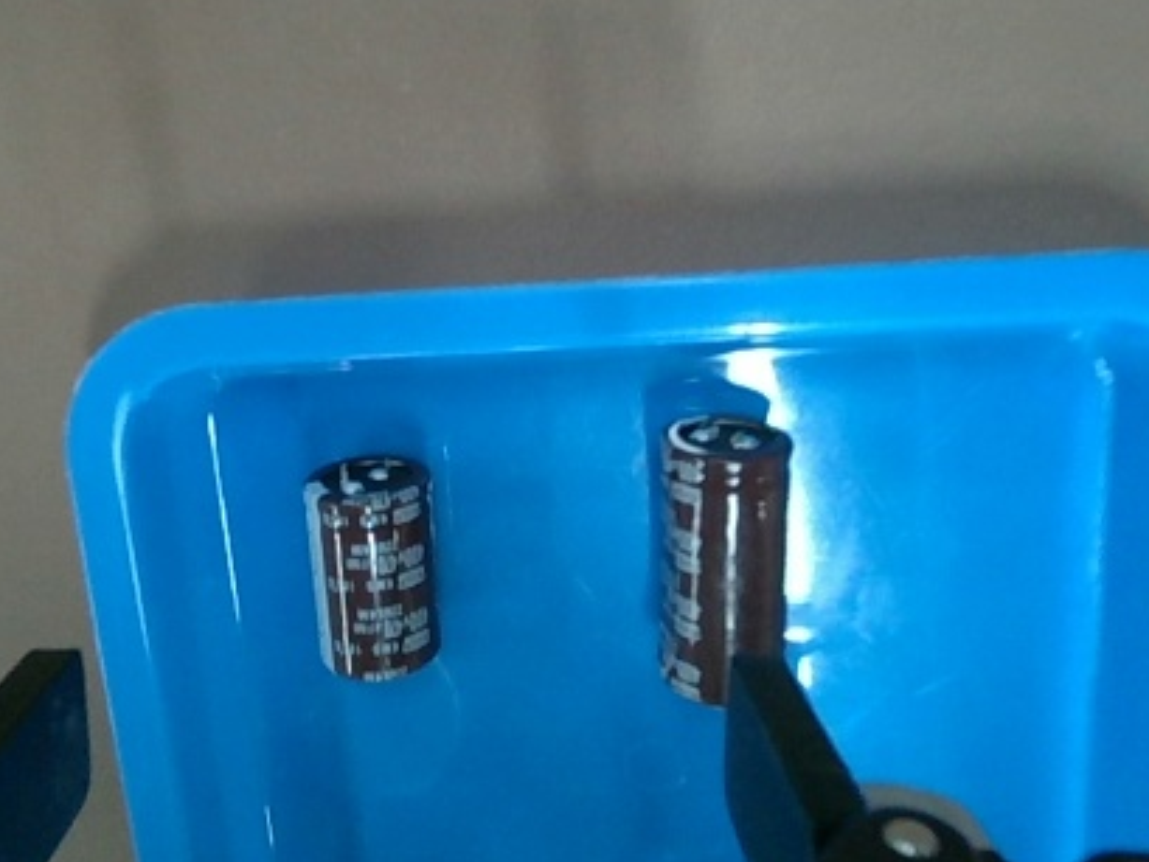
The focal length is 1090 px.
Question: open gripper how much for the dark brown cylindrical electrolytic capacitor at (x=369, y=512)? [cm] Number only.
Answer: 2.7

Question: In the real world, how long is the dark brown cylindrical electrolytic capacitor at (x=369, y=512)? [cm] Number only.
Answer: 5.2

